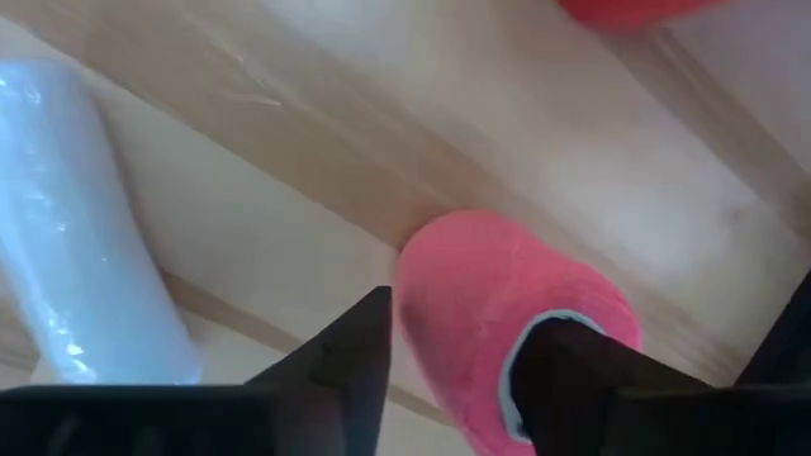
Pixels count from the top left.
Where does the white tube at pixel <89, 241> sit, left or right, with respect to the gripper?
a) left
b) right

a

What is the full left/right, up/down, forward/back move of the jaws toward the pink tape roll at pixel <507, 291>? In centimeters, please.

right 0.9 cm, up 1.5 cm, back 2.3 cm

